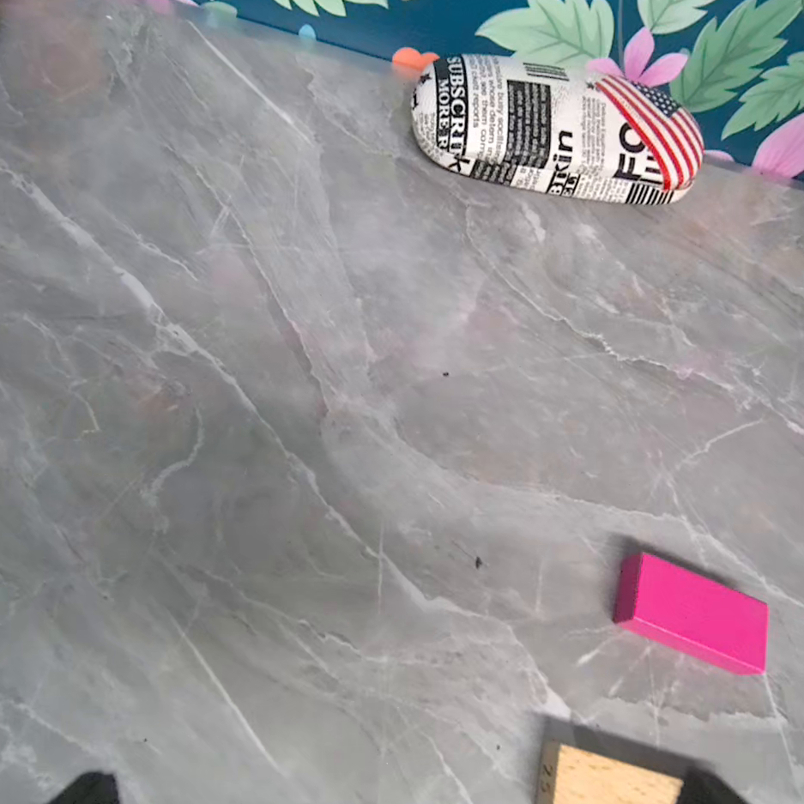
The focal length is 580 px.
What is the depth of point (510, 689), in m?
0.225
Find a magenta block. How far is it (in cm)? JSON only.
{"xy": [692, 611], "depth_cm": 23.5}
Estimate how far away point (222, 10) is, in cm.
32.3
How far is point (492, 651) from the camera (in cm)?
22.8
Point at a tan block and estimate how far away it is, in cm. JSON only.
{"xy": [614, 797], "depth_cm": 20.5}
